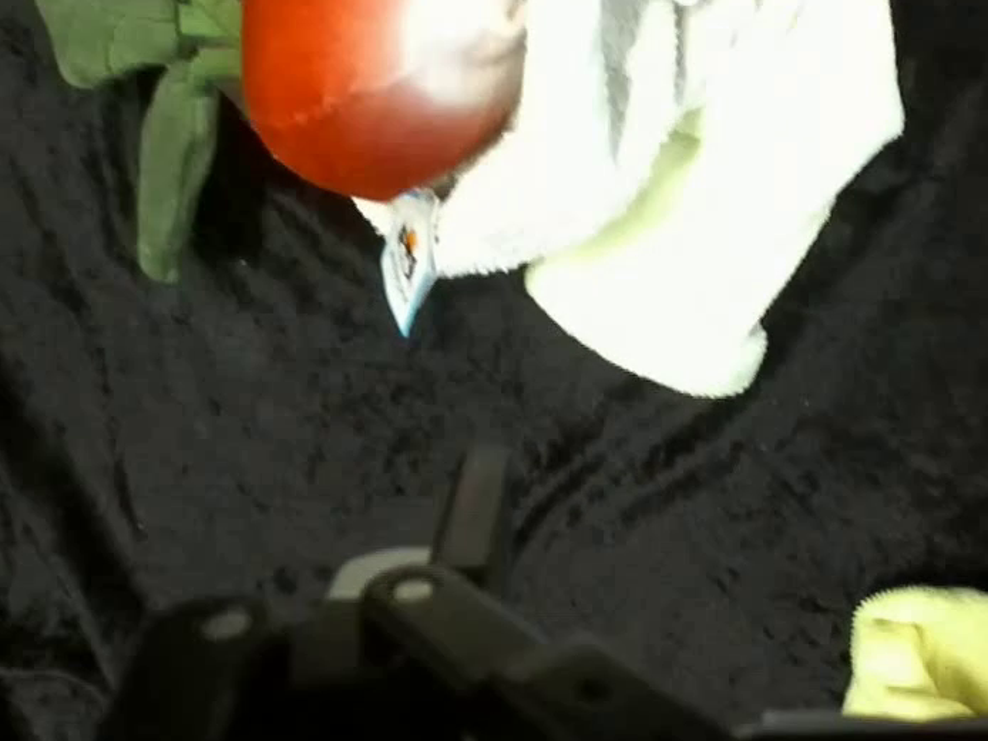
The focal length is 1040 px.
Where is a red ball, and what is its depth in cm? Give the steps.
Location: (363, 37)
Edge pixels: (241, 42), (521, 42)
Apparent span = 521 - 241 = 280 px
Real span: about 7.1 cm
Distance = focal length * real span / apparent span = 1040 * 7.1 / 280 = 26.4 cm
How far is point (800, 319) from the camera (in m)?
0.333
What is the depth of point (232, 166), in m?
0.374
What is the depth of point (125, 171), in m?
0.385
